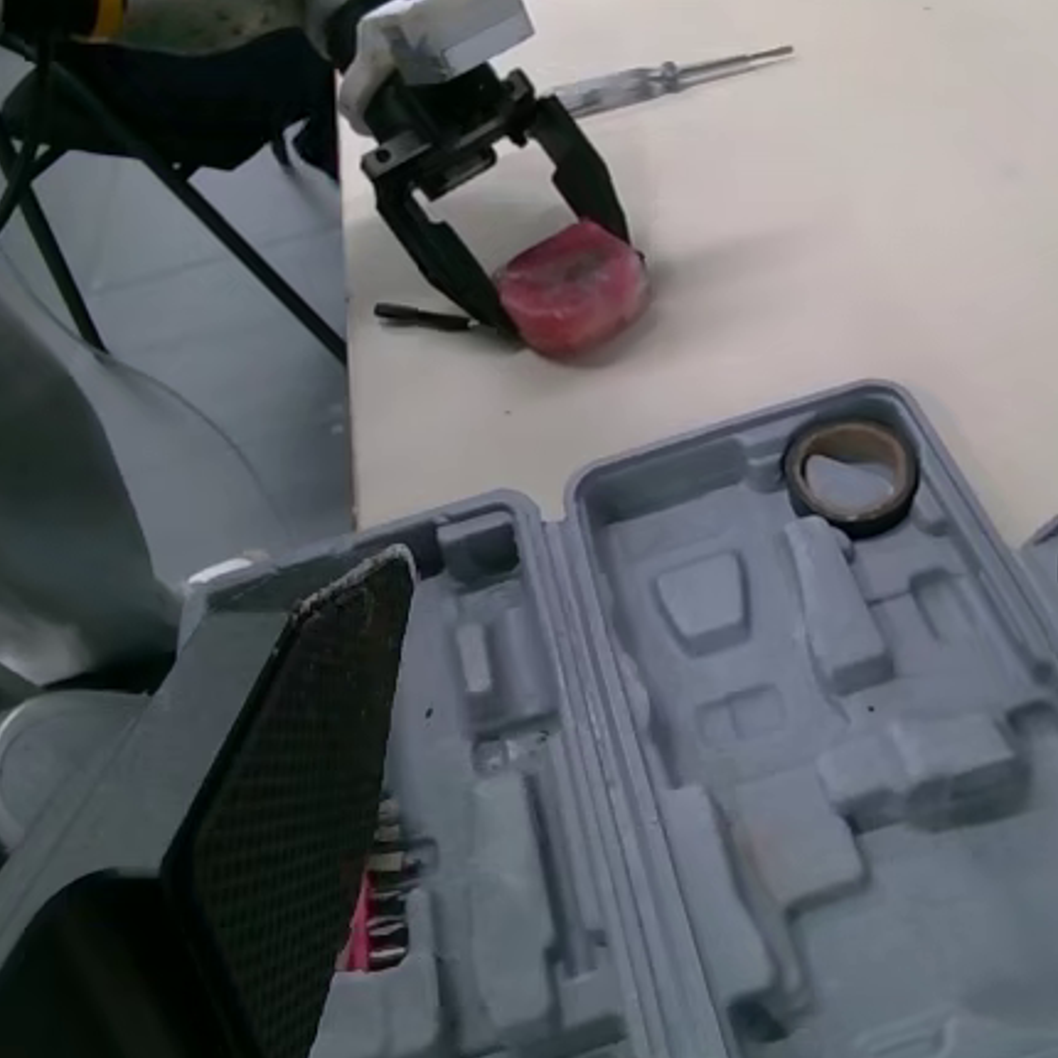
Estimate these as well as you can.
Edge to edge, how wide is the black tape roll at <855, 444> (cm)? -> Something like 4.4 cm.
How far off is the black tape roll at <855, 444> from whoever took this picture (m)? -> The depth is 0.325 m.
